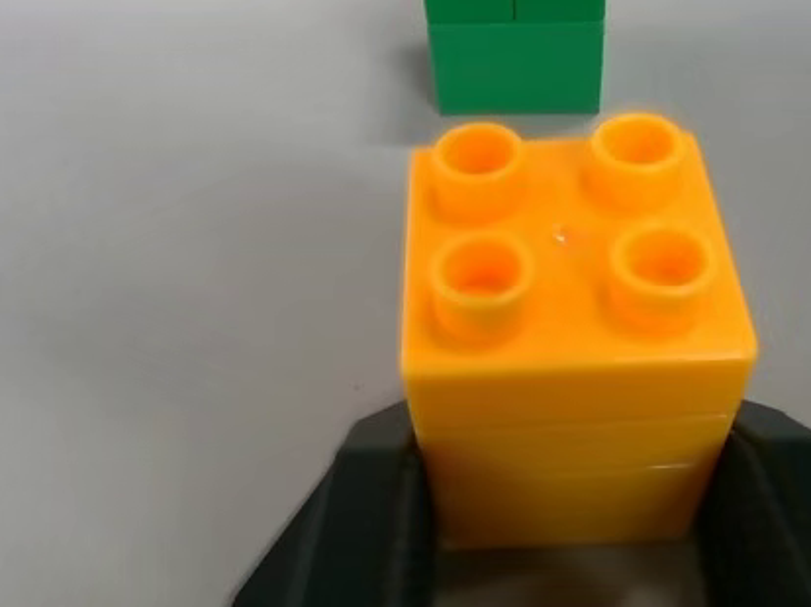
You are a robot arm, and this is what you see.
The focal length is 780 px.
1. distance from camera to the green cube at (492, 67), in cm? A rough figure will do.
It's about 13 cm away.
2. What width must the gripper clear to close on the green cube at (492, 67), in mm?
Around 15 mm across.
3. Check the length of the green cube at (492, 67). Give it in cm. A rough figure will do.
3 cm, roughly.
